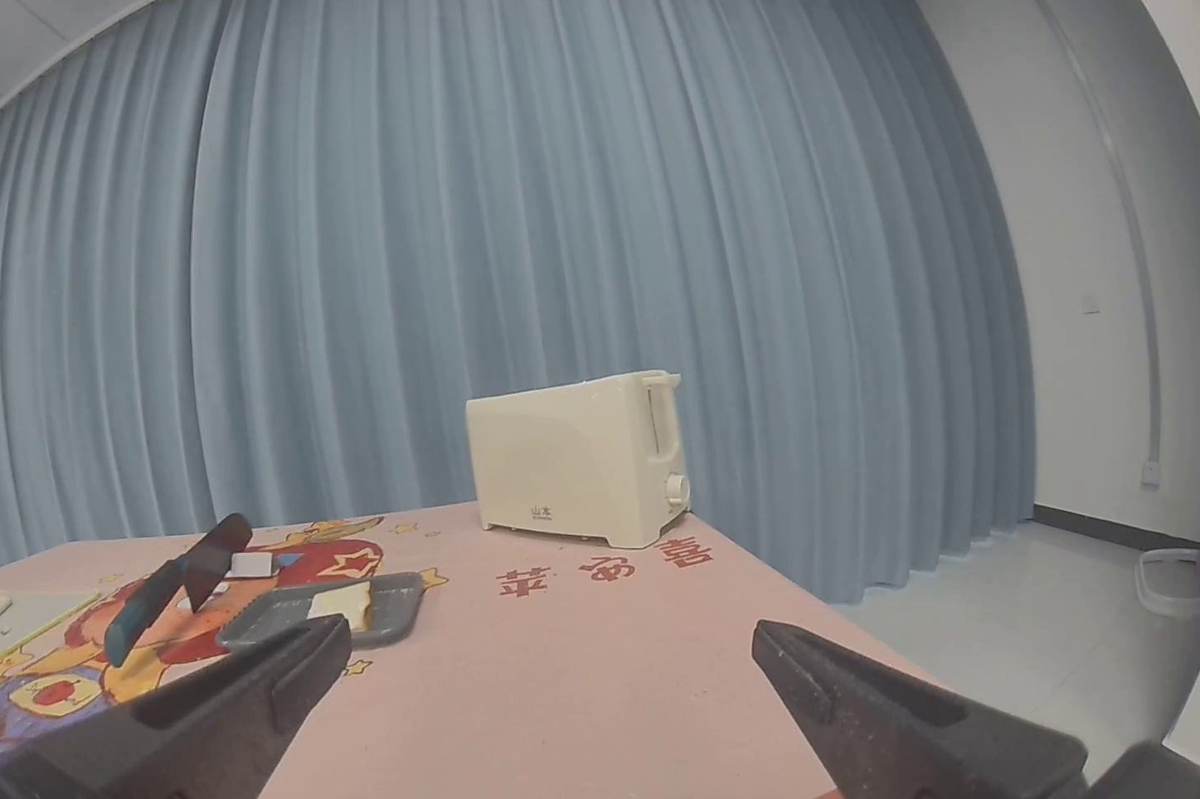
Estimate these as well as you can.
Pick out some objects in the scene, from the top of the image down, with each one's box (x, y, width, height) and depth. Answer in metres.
1. white toaster: [466, 370, 224, 179], 0.397 m
2. dark gray tray: [216, 573, 209, 79], 0.329 m
3. bread slice: [308, 581, 64, 51], 0.313 m

